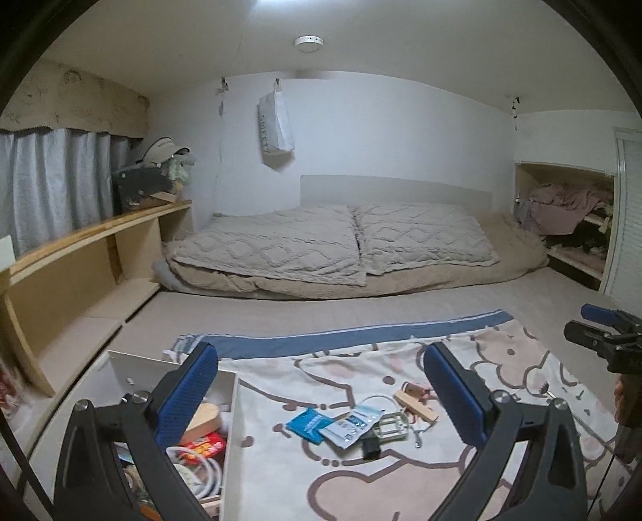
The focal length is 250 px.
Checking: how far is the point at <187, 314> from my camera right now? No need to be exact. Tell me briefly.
In this image, the depth of the point at <187, 314> is roughly 69 centimetres.
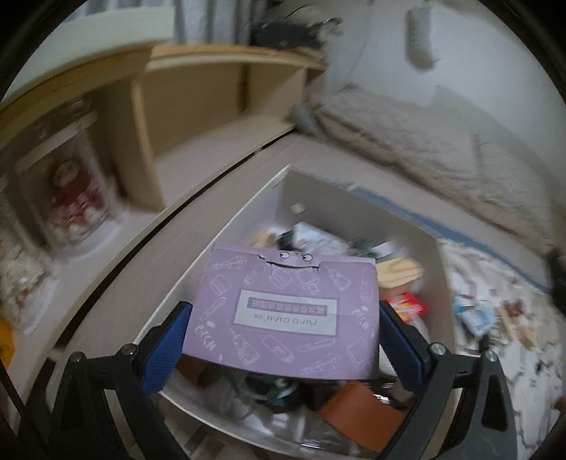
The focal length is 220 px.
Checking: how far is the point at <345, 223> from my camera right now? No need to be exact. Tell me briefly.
In this image, the depth of the point at <345, 223> is roughly 33 centimetres.
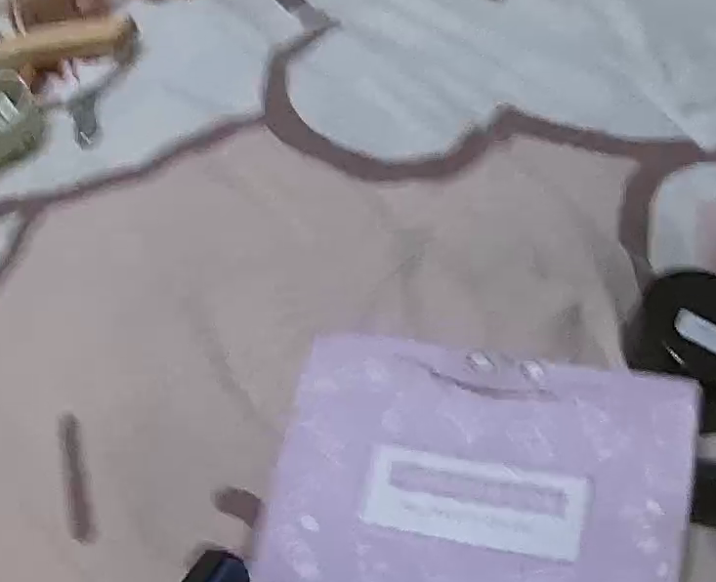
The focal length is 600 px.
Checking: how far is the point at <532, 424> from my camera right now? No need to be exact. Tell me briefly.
In this image, the depth of the point at <532, 424> is roughly 13 centimetres.
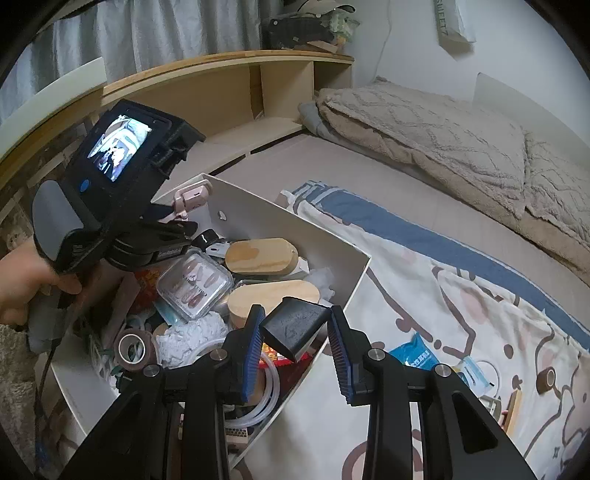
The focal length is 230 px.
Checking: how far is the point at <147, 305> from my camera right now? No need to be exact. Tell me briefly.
In this image, the depth of the point at <147, 305> is roughly 23 centimetres.
